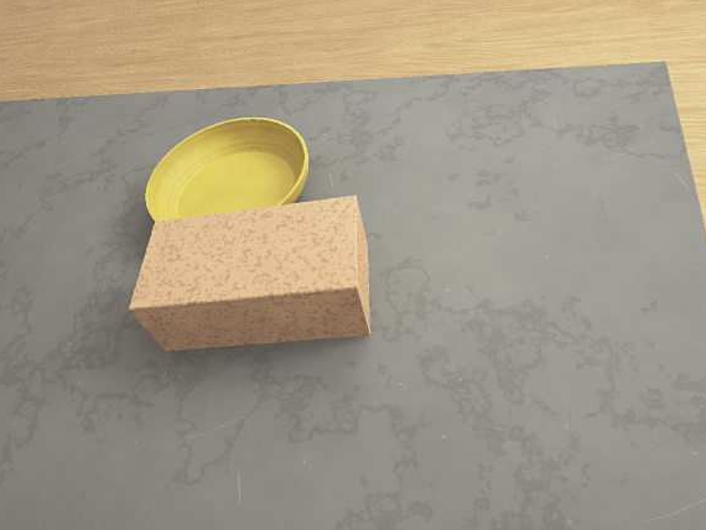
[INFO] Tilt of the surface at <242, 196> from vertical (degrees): 90 degrees
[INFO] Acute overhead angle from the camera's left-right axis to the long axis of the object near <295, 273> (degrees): 0 degrees
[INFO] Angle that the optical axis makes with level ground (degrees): 51 degrees
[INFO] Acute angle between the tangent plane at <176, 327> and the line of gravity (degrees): 0 degrees
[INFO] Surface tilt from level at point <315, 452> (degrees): 0 degrees
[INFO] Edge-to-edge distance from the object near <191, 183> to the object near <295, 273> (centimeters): 0.4 cm
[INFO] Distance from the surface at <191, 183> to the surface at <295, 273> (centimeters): 20.0 cm
